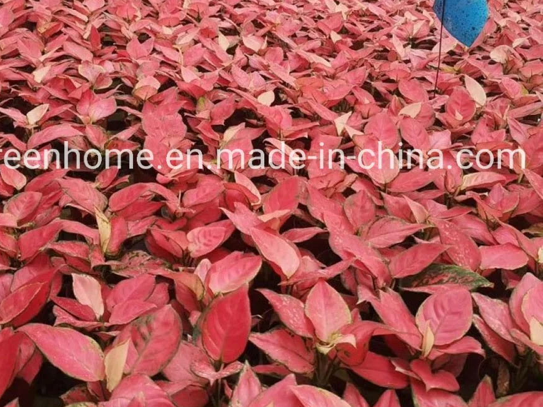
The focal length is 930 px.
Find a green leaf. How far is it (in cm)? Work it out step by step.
Pixel: (445, 278)
Edge pixels: (401, 279), (492, 284)
Span in the image = √((492 - 401)² + (284 - 279)²) = 91 px
Actual span ≈ 13.7 cm
Depth = focal length · actual span / span in the image = 930 · 13.7 / 91 = 140.0 cm
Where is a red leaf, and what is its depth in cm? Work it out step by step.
Pixel: (68, 351)
Edge pixels: (23, 325), (104, 372)
Span in the image = √((104 - 23)² + (372 - 325)²) = 94 px
Actual span ≈ 12.5 cm
Depth = focal length · actual span / span in the image = 930 · 12.5 / 94 = 123.7 cm
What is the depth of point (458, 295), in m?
1.309
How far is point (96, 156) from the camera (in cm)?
171.5
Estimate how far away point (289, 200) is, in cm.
150.3
